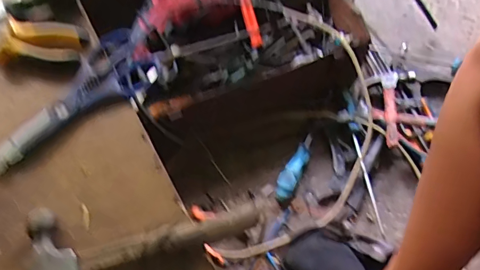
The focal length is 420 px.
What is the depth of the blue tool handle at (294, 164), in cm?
75.6
